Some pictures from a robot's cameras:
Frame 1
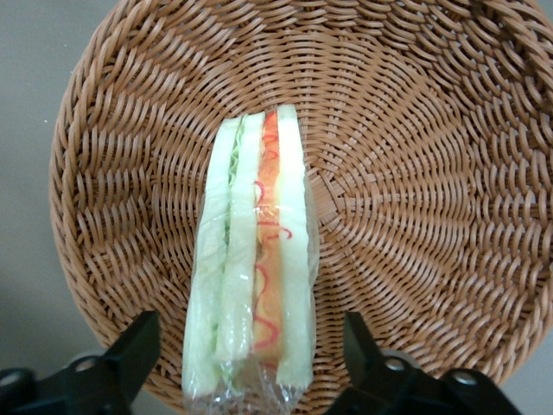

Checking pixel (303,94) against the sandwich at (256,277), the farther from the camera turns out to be pixel (303,94).
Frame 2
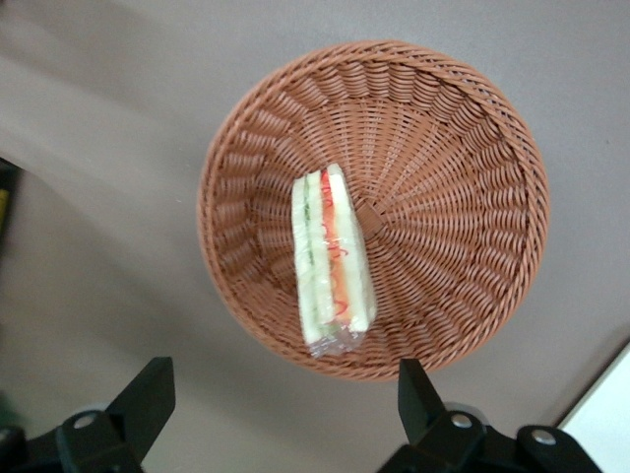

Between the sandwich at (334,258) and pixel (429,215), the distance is 11.4 cm.
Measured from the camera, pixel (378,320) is 38.6 cm away.
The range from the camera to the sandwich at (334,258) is 29.1 cm.
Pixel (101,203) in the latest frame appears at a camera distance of 40.5 cm.
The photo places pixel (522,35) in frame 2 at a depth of 31.4 cm.
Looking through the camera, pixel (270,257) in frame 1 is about 13.7 cm away.
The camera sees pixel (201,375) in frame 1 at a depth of 11.8 cm.
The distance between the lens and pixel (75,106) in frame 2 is 37.9 cm.
